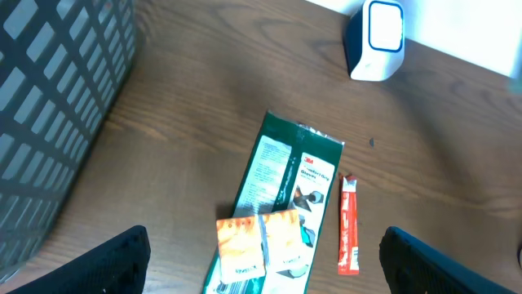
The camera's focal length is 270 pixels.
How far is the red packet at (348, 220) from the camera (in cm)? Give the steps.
Real size ≈ 14.9 cm
Endpoints: (348, 175), (348, 274)
Size in pixels = 274 - 175 = 99 px
Distance from the camera = focal length * real size / size in pixels = 270 * 14.9 / 99 = 40.6 cm
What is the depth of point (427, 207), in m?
0.468
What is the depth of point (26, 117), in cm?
19.0
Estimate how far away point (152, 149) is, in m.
0.375
